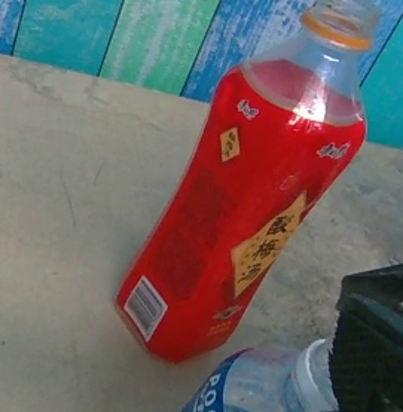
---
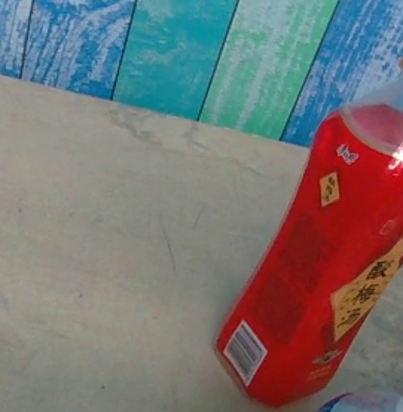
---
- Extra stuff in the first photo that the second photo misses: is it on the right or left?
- right
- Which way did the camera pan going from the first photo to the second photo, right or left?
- left
